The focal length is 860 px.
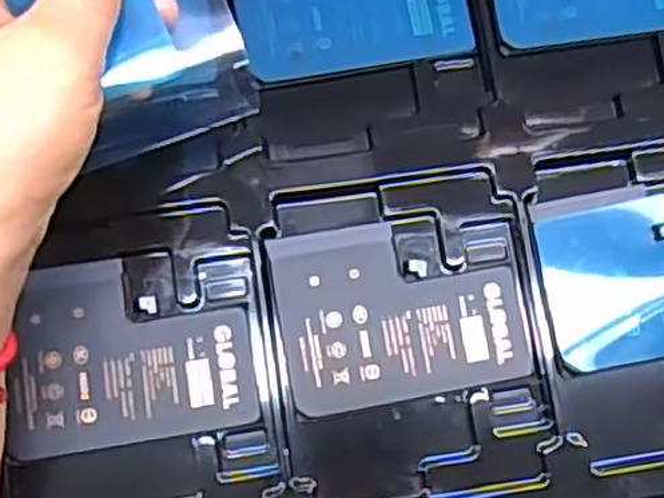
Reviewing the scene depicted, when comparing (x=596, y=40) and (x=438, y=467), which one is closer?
(x=438, y=467)

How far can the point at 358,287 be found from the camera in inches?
12.52

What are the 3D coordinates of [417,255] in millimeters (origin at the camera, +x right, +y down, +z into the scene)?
(32, 3, 321)

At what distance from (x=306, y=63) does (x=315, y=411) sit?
0.434 ft

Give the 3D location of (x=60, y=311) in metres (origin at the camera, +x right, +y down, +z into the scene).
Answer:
(-0.097, 0.023, 0.315)

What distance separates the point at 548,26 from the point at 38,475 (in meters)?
0.263

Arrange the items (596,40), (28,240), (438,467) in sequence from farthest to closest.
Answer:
(596,40), (438,467), (28,240)

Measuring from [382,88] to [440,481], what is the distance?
0.494 ft

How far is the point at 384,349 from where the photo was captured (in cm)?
31.4

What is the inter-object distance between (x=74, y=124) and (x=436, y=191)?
0.456ft

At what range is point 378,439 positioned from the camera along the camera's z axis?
31.1 cm

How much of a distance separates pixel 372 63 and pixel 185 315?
120mm

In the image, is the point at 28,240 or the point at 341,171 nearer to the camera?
the point at 28,240

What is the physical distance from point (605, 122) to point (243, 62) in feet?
0.468

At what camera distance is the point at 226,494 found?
0.989 ft

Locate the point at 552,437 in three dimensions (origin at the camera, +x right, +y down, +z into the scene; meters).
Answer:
(0.080, 0.069, 0.305)

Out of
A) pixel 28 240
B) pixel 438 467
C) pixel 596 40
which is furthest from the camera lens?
pixel 596 40

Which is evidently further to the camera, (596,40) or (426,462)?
(596,40)

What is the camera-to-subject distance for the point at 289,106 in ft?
1.089

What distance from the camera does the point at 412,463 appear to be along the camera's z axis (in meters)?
0.308

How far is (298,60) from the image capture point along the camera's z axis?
332 millimetres

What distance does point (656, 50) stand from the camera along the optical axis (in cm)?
33.8

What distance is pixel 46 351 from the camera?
312 millimetres
